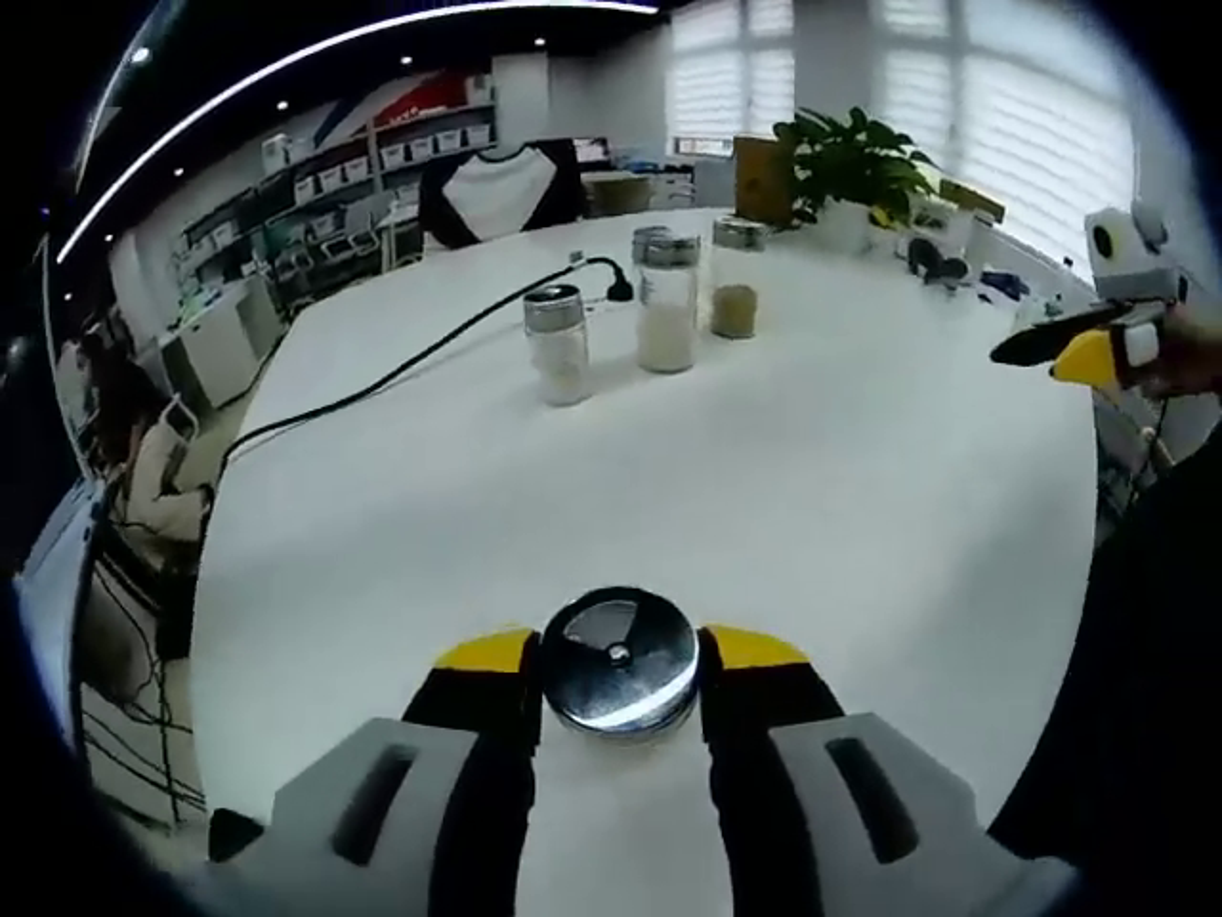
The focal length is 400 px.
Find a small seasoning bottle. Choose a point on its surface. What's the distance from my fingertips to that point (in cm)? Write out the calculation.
Where the fingertips would meet: pixel (616, 610), depth ≈ 12.4 cm
Small seasoning bottle: pixel (554, 314), depth ≈ 26.6 cm
Forward = object depth − fingertip depth = 26.6 − 12.4 = 14.2 cm
Right of the fingertips ≈ -4.6 cm
Down from the fingertips ≈ -14.9 cm
Total distance = √(forward² + right² + down²) = √(14.2² + (-4.6)² + (-14.9)²) = 21.1 cm
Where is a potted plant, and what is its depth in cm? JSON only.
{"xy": [854, 167], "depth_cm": 58.8}
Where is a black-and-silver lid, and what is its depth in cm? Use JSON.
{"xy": [617, 650], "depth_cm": 9.9}
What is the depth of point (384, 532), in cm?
22.9
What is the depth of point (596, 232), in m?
0.819
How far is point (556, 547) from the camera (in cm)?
22.1
